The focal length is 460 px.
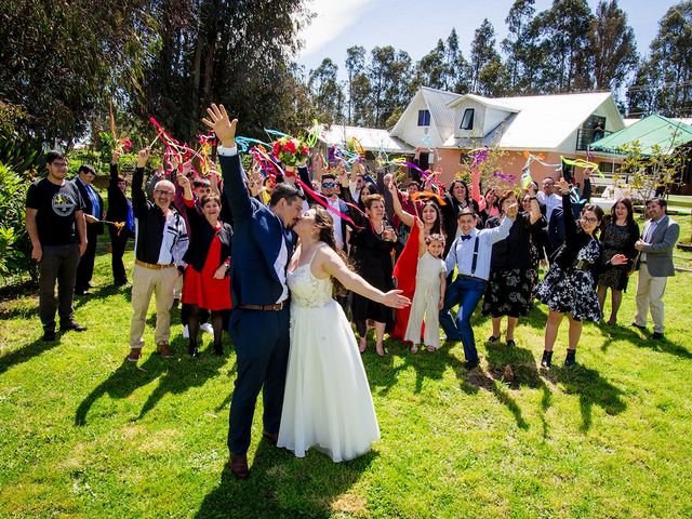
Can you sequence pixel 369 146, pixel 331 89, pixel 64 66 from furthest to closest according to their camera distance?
pixel 331 89 > pixel 369 146 > pixel 64 66

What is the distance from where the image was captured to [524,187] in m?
6.51

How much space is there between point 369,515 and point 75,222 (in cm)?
533

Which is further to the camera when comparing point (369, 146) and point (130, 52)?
point (369, 146)

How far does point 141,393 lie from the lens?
481 cm

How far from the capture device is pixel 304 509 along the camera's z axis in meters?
3.28

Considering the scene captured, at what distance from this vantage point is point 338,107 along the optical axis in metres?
71.6

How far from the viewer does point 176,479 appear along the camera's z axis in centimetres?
356

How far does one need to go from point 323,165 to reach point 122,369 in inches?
189

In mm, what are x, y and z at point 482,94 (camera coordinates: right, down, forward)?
(17239, -20782, 58281)

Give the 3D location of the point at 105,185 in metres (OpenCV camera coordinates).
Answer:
(-15.66, -4.82, 30.09)

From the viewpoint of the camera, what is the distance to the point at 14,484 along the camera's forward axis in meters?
3.43

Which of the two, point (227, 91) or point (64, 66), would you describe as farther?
point (227, 91)

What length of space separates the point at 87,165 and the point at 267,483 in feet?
22.1

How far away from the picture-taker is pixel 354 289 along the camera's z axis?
3.33 m

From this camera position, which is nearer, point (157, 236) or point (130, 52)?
point (157, 236)

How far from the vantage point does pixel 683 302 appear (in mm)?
8797

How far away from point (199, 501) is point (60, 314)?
420 centimetres

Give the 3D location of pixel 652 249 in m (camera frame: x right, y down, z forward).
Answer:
(4.55, -0.15, 6.86)

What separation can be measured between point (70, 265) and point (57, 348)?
1.10 m

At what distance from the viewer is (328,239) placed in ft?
12.0

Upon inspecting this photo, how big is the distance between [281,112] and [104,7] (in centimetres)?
892

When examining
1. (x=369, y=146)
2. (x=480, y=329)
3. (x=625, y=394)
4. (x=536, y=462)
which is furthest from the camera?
(x=369, y=146)
